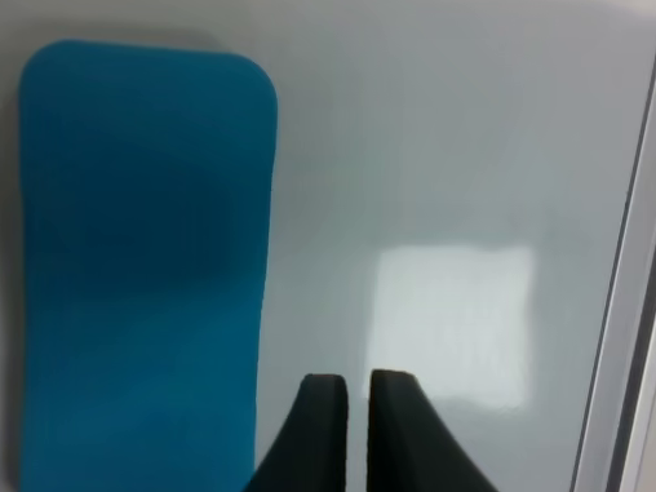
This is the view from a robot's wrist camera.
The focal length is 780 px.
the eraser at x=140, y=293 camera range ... 6.9 inches
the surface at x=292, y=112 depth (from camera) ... 7.7 inches
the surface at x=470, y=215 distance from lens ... 8.3 inches
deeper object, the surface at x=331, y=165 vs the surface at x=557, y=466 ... the surface at x=557, y=466
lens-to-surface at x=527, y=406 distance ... 8.8 inches
